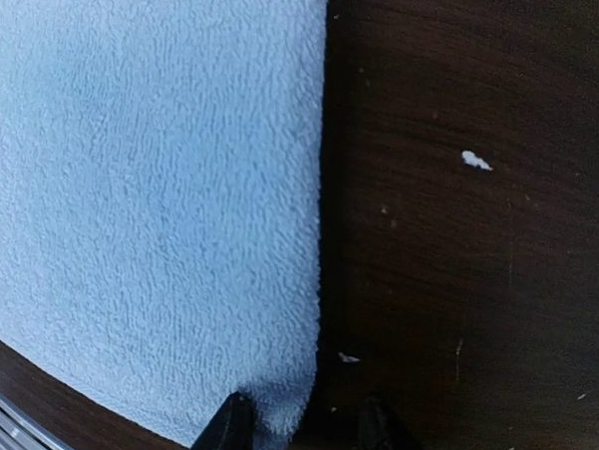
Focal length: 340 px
**Which lies at a shorter distance from the camera: pixel x=372, y=128 or pixel x=28, y=387?**
pixel x=372, y=128

**Along the viewing direction, how far away is pixel x=361, y=153 (cm)?**
8.3 cm

**What depth would a depth sensor at the camera report for pixel x=523, y=155 (cm)?**
7.5 cm

